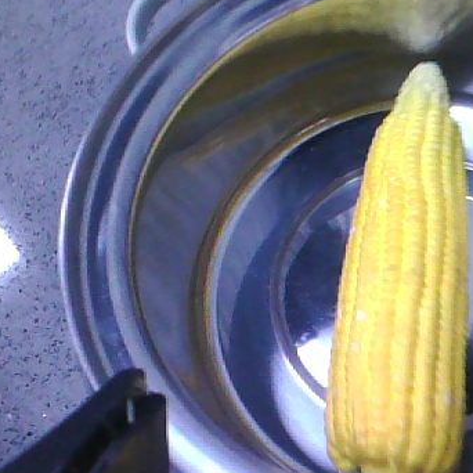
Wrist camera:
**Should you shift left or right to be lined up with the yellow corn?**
Right

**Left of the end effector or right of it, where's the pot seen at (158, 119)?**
Left

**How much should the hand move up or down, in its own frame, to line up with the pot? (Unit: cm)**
1.8 cm up

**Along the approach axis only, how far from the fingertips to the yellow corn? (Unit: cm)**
11.5 cm

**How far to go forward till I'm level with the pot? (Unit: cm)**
15.8 cm

